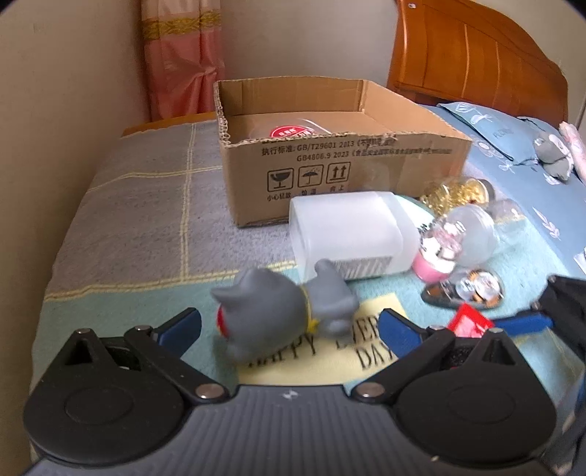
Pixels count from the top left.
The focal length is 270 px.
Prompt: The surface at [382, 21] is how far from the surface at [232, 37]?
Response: ~0.627 m

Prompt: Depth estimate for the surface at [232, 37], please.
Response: ~0.785 m

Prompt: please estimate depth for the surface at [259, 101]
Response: ~0.371 m

